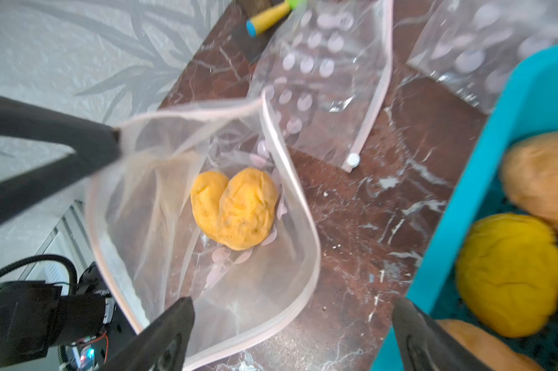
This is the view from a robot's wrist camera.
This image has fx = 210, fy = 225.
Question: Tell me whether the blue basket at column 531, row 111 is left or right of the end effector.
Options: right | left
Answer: right

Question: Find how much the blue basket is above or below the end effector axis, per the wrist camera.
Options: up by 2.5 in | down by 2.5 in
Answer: up by 2.5 in

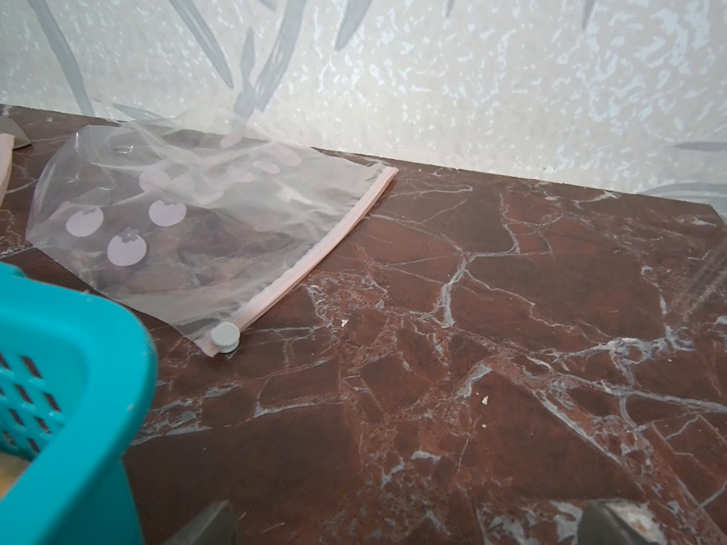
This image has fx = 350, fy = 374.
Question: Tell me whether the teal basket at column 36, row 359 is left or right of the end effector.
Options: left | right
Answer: left

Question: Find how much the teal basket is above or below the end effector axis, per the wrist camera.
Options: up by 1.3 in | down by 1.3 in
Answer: up by 1.3 in

